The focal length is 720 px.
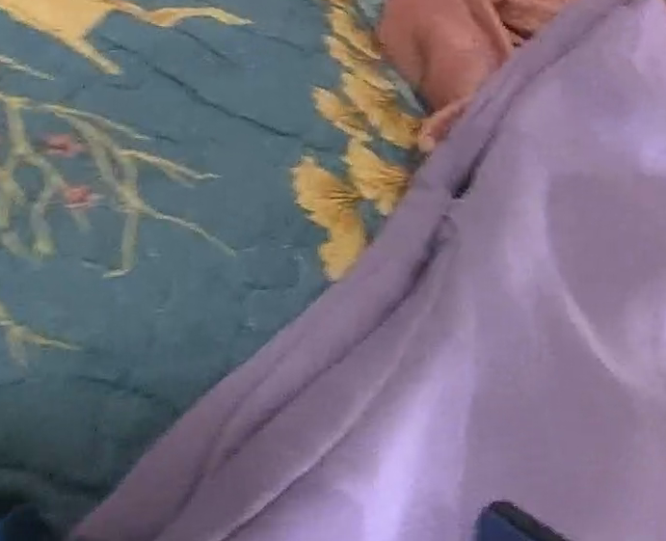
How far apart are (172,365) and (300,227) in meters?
0.083

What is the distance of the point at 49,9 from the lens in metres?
0.237

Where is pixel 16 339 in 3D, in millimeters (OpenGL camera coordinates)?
(-77, -16, -164)

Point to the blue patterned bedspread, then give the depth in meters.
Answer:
(56,166), 0.200 meters

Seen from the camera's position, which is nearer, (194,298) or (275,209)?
(194,298)

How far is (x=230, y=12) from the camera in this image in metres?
0.310

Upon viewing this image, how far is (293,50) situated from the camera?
323 millimetres

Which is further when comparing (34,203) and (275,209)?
(275,209)

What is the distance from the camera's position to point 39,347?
0.548 feet

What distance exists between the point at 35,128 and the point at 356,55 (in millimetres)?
199

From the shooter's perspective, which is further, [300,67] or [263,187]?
[300,67]

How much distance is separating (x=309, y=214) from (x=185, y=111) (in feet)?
0.192

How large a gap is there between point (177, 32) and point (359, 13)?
15.5cm

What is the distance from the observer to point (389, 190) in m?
0.305

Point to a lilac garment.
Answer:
(528, 320)

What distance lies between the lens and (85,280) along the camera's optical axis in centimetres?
18.6

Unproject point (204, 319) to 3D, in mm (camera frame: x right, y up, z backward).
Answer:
(-37, -14, -205)

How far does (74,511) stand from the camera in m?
0.150

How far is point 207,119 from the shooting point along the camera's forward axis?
25.5 cm
